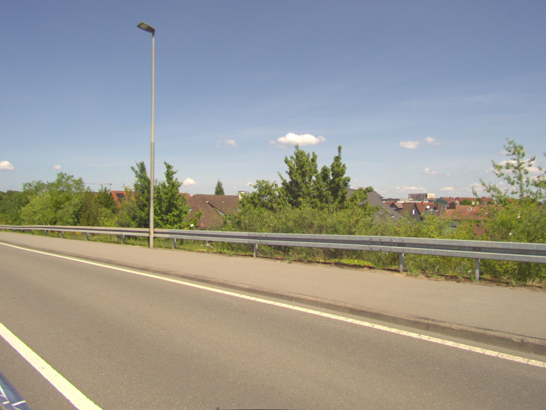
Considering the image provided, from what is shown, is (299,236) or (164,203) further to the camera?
(164,203)

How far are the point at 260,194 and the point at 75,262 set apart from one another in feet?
27.0

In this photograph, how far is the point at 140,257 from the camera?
10272 millimetres

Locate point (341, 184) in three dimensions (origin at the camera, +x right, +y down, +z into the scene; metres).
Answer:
(2.80, -0.82, 14.17)

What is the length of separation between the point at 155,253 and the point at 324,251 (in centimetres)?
573

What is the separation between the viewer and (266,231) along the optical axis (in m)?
10.5

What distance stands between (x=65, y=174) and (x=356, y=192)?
78.2ft

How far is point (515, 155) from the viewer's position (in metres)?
10.5

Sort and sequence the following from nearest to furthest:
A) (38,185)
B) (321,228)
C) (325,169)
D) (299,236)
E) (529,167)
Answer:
(299,236) < (321,228) < (529,167) < (325,169) < (38,185)

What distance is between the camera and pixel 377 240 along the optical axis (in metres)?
7.19

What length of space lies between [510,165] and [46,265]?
13754 millimetres

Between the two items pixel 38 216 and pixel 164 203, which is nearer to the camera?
pixel 164 203

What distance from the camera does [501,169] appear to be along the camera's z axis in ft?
33.6

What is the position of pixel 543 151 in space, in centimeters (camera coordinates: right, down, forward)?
(825, -160, 1068)

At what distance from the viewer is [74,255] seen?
37.0ft

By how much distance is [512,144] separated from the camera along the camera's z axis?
1059 centimetres

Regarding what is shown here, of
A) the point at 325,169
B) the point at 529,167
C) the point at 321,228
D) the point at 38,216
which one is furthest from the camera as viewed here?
the point at 38,216

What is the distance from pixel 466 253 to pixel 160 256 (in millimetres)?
8071

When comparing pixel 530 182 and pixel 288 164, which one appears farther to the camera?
pixel 288 164

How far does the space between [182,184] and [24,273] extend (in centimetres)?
974

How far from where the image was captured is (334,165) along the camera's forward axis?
52.5 ft

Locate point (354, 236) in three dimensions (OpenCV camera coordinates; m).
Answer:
(1.75, 0.66, 7.45)

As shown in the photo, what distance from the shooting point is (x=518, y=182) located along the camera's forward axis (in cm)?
1037
